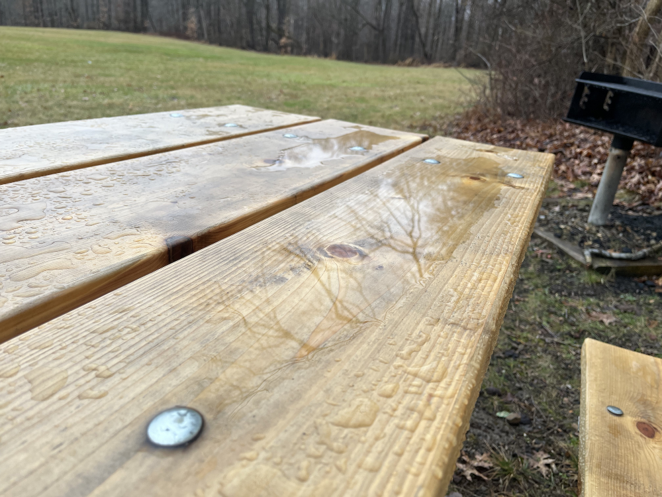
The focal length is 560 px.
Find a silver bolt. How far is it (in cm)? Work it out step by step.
Position in the image: (175, 427)
Edges: (147, 435), (202, 419)
Apparent span = sqrt((202 - 147)^2 + (435 - 419)^2) = 57 px
Real span ≈ 2.5 cm
Depth = focal length * real span / apparent span = 560 * 2.5 / 57 = 24.6 cm
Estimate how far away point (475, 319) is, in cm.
31.8
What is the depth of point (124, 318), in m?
0.30
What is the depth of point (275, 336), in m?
0.30
